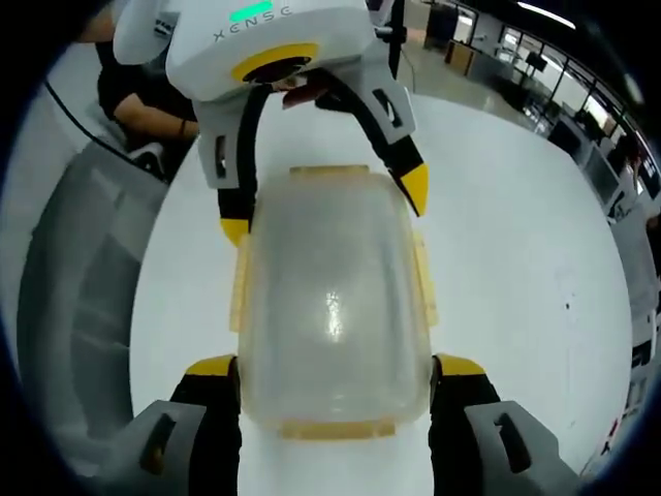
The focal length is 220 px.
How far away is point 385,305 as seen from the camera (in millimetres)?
135

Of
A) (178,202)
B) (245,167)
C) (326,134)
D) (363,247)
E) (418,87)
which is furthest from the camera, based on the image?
(418,87)

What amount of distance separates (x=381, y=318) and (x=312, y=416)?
0.076 m

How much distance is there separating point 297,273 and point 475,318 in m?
0.175

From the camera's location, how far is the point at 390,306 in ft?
0.439

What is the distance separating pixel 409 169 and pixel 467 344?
0.165 m

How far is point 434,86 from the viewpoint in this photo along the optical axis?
5.516 feet

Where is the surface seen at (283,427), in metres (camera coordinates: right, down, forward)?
(-0.031, 0.106, 0.100)

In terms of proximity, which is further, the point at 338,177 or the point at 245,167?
the point at 338,177

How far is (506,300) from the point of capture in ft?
0.599

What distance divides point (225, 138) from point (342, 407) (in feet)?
0.564

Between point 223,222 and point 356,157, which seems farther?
point 356,157

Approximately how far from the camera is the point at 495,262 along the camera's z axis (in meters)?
0.202

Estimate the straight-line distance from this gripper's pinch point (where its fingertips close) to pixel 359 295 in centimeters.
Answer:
3.1

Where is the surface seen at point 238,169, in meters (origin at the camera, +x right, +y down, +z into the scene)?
(-0.058, -0.051, 0.116)

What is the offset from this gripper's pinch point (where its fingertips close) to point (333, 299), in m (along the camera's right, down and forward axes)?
(-0.012, -0.027, 0.009)

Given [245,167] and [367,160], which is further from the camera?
[367,160]

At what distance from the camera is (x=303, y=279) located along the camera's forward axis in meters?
0.140

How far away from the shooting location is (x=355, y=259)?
0.145 metres

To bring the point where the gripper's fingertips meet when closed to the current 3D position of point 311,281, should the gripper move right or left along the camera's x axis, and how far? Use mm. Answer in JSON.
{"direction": "left", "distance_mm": 26}

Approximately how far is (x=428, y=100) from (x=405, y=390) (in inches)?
20.86

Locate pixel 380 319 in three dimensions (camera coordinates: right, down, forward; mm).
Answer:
(29, 42, 131)

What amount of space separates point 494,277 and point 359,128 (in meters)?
0.280

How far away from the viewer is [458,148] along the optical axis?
290mm

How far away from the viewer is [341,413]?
10.6 cm

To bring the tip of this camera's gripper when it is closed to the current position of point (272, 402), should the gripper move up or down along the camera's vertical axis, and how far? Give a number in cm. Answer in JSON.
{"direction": "down", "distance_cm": 3.6}

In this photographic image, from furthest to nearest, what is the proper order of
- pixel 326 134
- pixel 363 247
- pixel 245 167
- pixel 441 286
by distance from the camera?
pixel 326 134 > pixel 441 286 > pixel 363 247 > pixel 245 167
